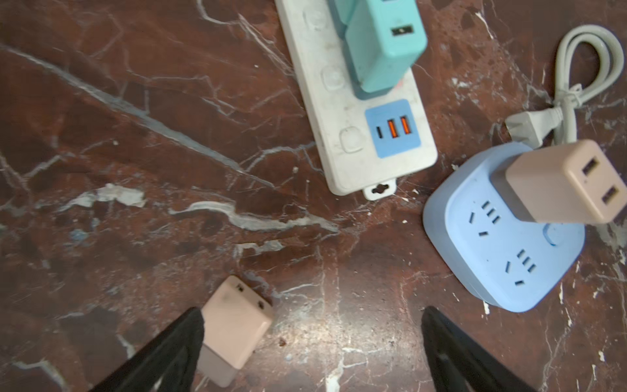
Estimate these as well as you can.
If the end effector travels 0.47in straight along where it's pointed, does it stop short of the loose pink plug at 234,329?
Yes
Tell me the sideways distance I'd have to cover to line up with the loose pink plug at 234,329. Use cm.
Left by 4.8cm
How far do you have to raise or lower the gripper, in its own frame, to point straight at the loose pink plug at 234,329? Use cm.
Down by 4.5cm
